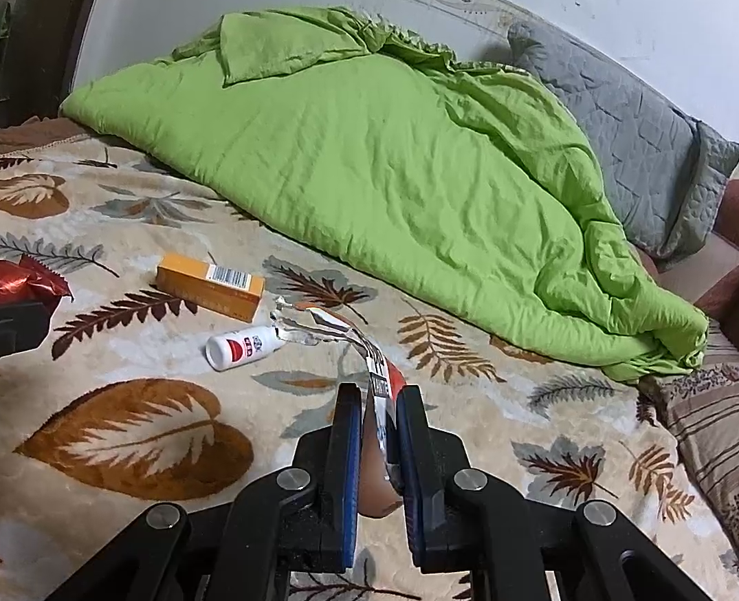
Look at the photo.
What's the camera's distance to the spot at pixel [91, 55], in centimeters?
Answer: 89.0 cm.
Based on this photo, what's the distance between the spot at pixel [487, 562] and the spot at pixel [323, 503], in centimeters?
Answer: 3.2 cm.
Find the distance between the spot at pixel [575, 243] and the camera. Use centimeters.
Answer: 71.8 cm.
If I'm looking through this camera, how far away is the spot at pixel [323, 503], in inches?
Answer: 2.9 in.
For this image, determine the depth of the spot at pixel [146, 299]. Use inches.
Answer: 14.6 in.
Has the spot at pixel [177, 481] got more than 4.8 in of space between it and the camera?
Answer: Yep.
